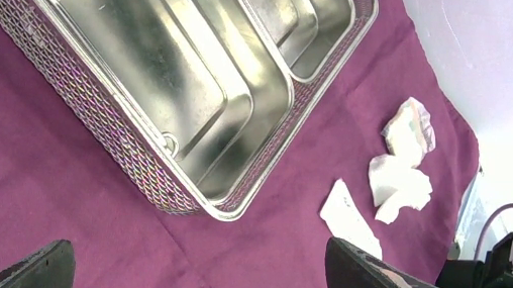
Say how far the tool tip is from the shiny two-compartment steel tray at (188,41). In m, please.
0.27
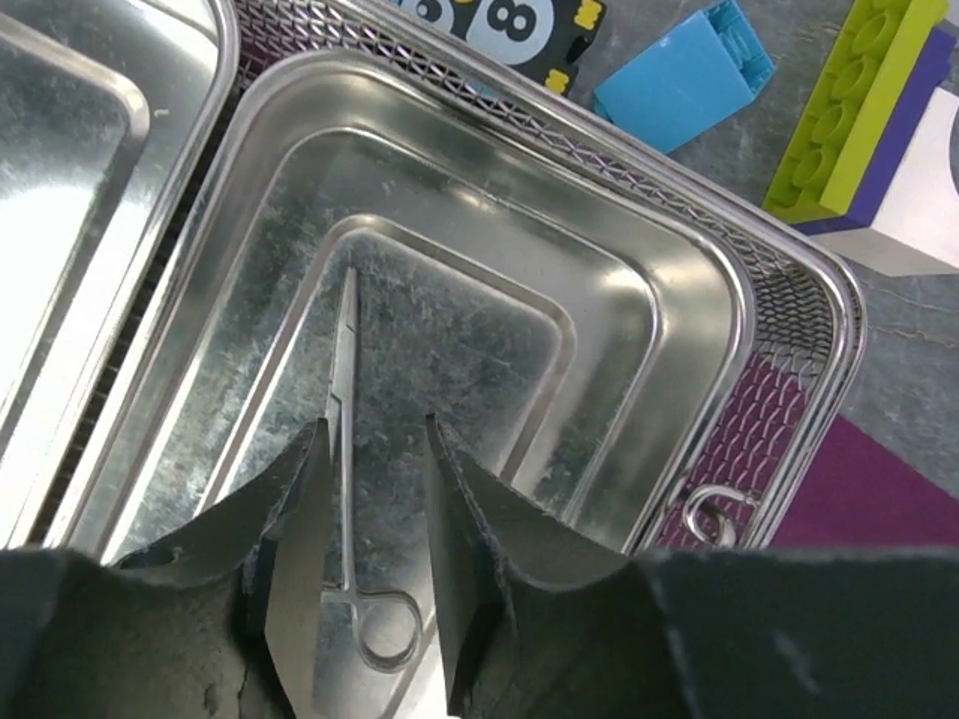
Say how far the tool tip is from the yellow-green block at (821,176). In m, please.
0.18
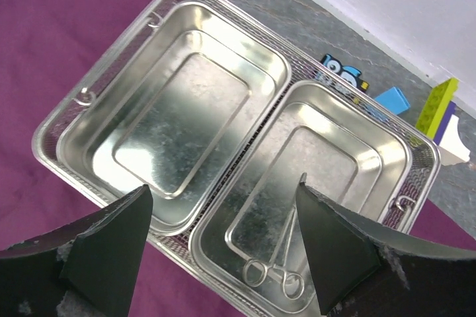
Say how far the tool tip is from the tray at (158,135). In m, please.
0.21
